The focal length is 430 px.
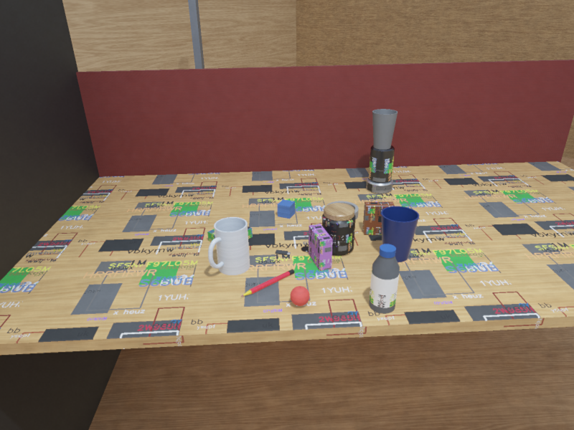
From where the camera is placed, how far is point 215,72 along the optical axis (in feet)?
4.643

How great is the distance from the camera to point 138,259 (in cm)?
104.0

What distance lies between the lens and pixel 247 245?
3.164 feet

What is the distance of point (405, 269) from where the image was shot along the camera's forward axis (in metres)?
0.981

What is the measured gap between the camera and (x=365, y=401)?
1465 millimetres

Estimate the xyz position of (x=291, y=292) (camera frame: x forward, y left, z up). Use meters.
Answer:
(0.857, -0.009, -0.157)

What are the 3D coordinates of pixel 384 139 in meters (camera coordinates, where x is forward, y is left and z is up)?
(1.299, -0.299, 0.231)

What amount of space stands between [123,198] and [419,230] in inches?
36.28

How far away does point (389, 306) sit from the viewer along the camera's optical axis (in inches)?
32.82

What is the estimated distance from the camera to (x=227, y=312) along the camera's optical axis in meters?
0.851

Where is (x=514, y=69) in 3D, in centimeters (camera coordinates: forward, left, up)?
(146.1, -78.0, 49.9)

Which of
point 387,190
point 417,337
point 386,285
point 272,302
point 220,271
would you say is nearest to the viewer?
point 386,285

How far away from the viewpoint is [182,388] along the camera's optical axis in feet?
5.012

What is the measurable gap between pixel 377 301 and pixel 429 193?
0.646m

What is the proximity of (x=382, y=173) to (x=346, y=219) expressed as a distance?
41.1cm

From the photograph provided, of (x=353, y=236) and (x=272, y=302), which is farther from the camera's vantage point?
(x=353, y=236)

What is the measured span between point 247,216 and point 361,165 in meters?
0.554

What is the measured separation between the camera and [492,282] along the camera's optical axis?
36.60 inches

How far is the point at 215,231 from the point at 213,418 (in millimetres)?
802

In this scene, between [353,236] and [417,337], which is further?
[417,337]

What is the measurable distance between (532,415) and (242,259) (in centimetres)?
115.9

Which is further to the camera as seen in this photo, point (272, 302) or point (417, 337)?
point (417, 337)

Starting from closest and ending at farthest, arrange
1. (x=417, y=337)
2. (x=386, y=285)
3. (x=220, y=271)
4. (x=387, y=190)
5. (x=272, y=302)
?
1. (x=386, y=285)
2. (x=272, y=302)
3. (x=220, y=271)
4. (x=387, y=190)
5. (x=417, y=337)
